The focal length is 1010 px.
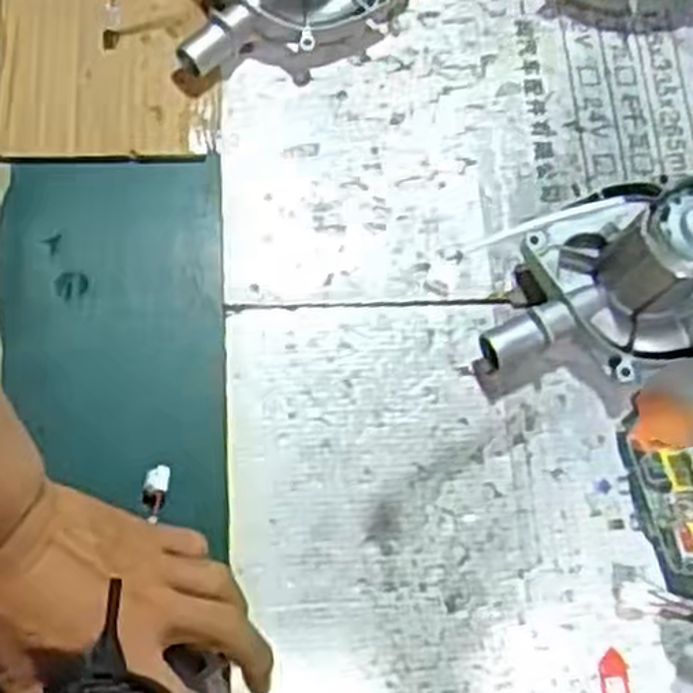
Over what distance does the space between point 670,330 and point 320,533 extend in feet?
0.759

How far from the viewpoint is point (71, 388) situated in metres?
0.580

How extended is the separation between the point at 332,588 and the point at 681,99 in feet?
1.296

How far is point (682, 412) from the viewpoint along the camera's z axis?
1.967ft

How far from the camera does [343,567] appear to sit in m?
0.554

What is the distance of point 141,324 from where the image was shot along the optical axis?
59.2 centimetres

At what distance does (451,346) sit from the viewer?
606mm

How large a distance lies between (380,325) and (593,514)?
16.0 centimetres

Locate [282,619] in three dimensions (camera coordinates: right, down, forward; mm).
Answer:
(-34, 144, 542)

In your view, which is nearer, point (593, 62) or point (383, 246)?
point (383, 246)

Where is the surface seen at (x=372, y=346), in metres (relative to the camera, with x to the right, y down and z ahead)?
(0.015, 0.000, 0.603)

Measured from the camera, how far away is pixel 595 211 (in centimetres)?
61.3

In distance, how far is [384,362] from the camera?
1.967 feet

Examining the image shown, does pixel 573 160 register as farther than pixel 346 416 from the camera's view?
Yes

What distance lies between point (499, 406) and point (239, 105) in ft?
0.836

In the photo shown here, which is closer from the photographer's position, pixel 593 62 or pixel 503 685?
pixel 503 685

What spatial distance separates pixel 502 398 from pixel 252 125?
236 millimetres

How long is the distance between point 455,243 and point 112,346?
0.714 feet

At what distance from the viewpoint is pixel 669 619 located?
561 mm

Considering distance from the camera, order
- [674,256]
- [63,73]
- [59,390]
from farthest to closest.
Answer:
1. [63,73]
2. [59,390]
3. [674,256]

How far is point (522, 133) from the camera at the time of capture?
0.660 metres

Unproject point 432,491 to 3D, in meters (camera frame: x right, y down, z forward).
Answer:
(0.048, 0.081, 0.574)

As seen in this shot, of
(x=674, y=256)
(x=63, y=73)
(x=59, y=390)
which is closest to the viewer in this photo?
(x=674, y=256)
